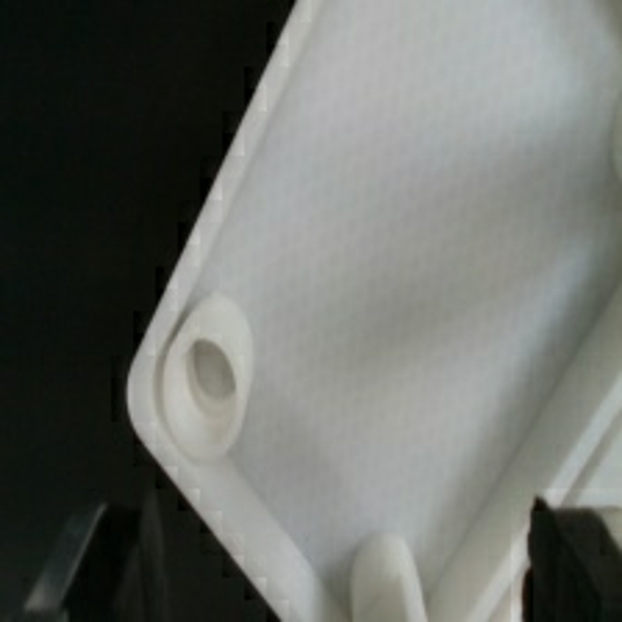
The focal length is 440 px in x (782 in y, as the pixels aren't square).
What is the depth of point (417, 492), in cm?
20.7
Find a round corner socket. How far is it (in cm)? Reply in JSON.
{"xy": [209, 365], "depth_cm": 19.8}
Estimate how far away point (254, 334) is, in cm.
19.7
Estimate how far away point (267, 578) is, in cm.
18.8
